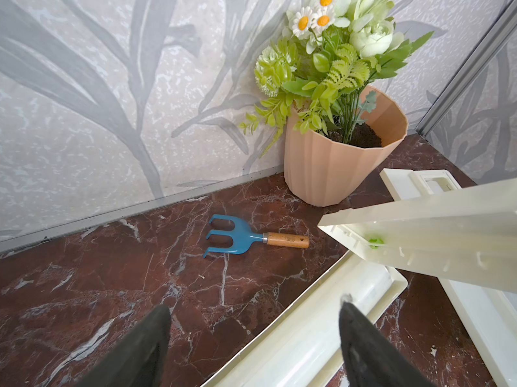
### From the wrist camera, does the blue hand fork located at (244,237) show up left or right of the gripper?
left

### Along the direction of approach, how far does the blue hand fork located at (244,237) lie ahead of the tips?
260 millimetres

### how far sideways is the peach pot located at (328,167) from the tool tip
126 millimetres to the right

### How far in front of the tool tip does the peach pot located at (328,167) sit along the gripper's pointing direction, ignoring sideways offset?
278 millimetres

